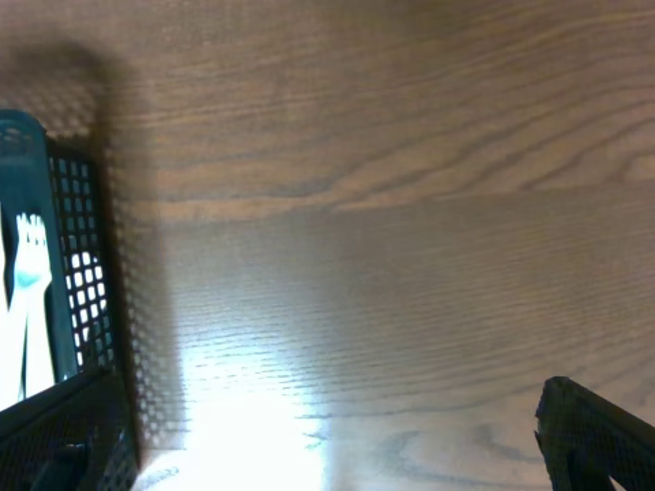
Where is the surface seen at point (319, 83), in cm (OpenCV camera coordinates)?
(-0.5, -12.1, 33.0)

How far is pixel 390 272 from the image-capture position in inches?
13.49

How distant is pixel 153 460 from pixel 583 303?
1.197 feet

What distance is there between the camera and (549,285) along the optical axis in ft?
1.125

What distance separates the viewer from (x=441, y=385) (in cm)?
35.1

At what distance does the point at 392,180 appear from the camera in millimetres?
336

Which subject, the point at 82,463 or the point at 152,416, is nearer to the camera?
the point at 82,463

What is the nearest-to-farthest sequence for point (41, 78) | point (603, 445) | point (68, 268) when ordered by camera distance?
point (603, 445) < point (68, 268) < point (41, 78)

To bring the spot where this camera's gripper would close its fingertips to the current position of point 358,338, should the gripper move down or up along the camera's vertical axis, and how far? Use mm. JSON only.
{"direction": "down", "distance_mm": 39}

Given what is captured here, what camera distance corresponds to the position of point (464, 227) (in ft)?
1.113

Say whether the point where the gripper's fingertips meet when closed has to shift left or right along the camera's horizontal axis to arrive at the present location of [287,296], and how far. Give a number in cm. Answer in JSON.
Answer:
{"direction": "left", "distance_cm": 3.1}

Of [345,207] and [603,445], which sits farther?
[345,207]

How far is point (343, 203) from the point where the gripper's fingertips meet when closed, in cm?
25.2

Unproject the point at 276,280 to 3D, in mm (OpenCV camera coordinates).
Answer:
(-39, 27, 344)

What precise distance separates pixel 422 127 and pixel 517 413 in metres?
0.239

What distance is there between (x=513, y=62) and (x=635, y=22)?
9.4 cm

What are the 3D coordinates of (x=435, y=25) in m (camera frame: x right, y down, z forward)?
(0.080, -0.163, 0.325)

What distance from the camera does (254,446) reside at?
356 mm

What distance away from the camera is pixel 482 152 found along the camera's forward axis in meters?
0.334

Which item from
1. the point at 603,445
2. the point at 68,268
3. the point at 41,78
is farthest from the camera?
the point at 41,78

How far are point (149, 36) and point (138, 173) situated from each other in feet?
0.336

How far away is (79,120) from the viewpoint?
1.092ft

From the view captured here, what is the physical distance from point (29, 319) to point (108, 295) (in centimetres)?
6.1

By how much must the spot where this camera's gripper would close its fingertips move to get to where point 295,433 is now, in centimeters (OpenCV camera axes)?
(-2.5, 11.6, 26.0)

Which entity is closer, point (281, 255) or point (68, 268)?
point (68, 268)

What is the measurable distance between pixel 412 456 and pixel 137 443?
22.3 cm

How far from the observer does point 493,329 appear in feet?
1.137
